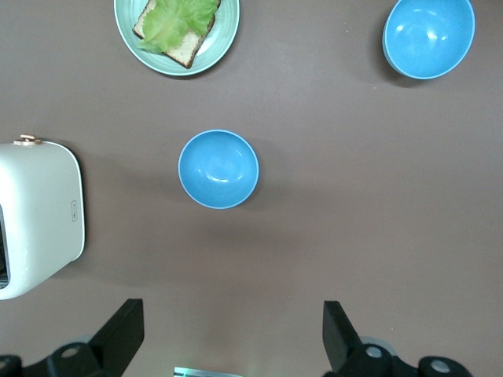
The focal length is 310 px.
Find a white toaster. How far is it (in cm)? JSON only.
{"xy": [41, 180], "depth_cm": 46.1}
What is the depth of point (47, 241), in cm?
47.6
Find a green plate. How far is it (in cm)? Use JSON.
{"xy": [218, 39], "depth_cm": 50.7}
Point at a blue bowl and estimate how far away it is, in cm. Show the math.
Position in the image: (217, 162)
Opposite edges: (178, 169), (258, 169)
Size in the image = 258 - 178 = 80 px
Physical size ≈ 13.6 cm
Distance from the camera = focal length * physical size / size in the image = 310 * 13.6 / 80 = 52.7 cm
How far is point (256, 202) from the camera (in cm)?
57.8
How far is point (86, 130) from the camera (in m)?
0.550
